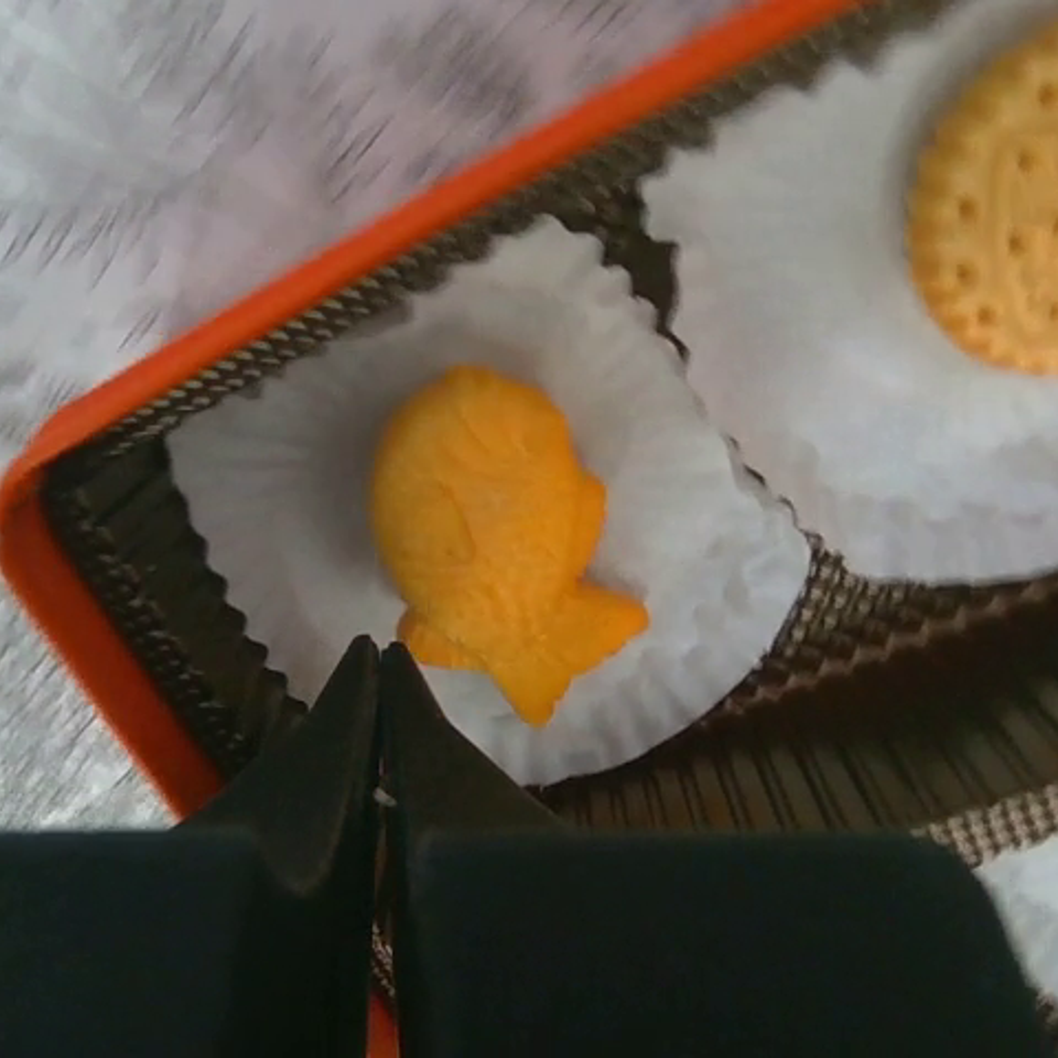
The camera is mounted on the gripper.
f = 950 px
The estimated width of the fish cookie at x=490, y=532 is 33 mm.
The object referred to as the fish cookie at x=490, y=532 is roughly 56 mm long.
